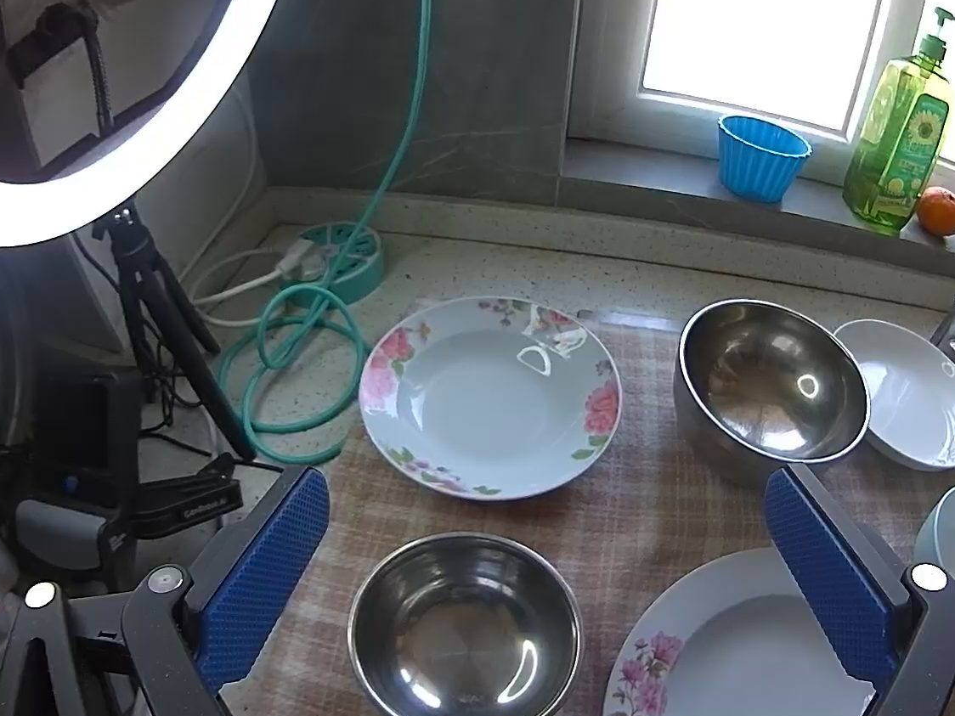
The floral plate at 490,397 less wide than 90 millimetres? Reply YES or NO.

NO

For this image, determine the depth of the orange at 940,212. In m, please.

0.526 metres

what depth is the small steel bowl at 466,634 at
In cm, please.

24.0 centimetres

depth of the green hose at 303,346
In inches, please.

17.3 inches

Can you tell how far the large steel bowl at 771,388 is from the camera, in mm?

359 millimetres

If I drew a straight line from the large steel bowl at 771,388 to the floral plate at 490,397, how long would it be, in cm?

20.8 centimetres

